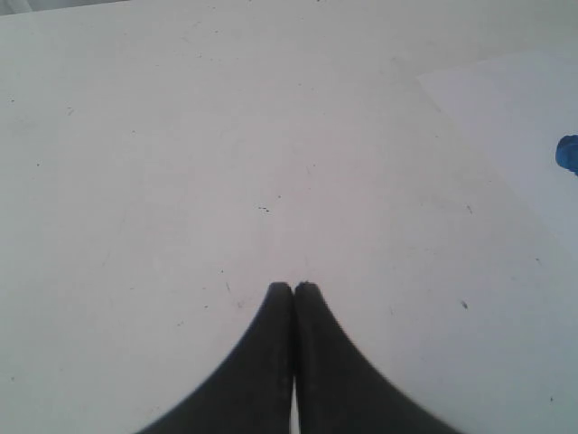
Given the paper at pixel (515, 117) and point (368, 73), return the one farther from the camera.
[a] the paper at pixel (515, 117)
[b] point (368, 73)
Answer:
b
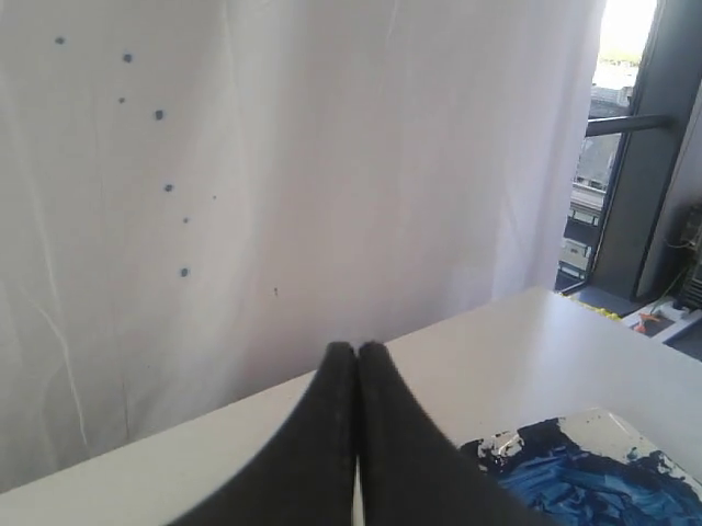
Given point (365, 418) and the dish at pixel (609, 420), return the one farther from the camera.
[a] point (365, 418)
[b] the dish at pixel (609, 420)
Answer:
b
